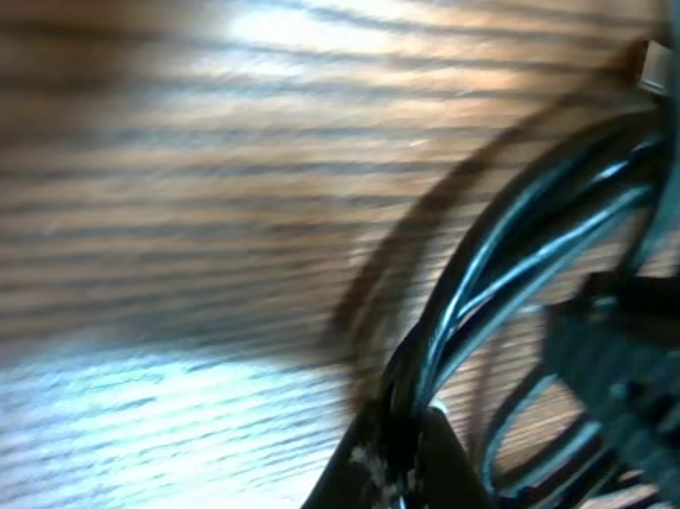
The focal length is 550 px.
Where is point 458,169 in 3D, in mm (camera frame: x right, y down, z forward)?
(20, -14, 90)

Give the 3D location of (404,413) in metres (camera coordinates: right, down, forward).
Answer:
(0.011, 0.027, 0.092)

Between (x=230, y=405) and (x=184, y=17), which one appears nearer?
(x=184, y=17)

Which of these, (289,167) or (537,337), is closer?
(289,167)

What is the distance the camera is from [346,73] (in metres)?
0.074

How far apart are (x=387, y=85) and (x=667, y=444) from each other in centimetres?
7.5

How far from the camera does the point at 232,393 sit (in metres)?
0.098

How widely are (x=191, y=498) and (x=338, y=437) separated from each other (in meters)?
0.030

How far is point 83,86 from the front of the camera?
0.064 m

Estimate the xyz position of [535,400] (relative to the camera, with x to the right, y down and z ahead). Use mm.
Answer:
(50, 37, 135)

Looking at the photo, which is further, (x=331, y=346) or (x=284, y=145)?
(x=331, y=346)

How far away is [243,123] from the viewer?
2.86 inches

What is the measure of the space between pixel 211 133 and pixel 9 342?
3.8cm

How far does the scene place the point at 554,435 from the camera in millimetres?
149

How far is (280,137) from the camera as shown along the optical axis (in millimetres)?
76

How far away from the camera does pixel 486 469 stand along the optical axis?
13.6 centimetres

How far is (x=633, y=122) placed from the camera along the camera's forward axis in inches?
3.71

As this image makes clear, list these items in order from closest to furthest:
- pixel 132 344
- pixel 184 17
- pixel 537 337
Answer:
pixel 184 17 < pixel 132 344 < pixel 537 337

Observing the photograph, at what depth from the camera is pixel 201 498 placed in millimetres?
110

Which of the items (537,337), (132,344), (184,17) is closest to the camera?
(184,17)

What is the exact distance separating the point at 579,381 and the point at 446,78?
0.197ft

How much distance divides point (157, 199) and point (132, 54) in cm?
1.9
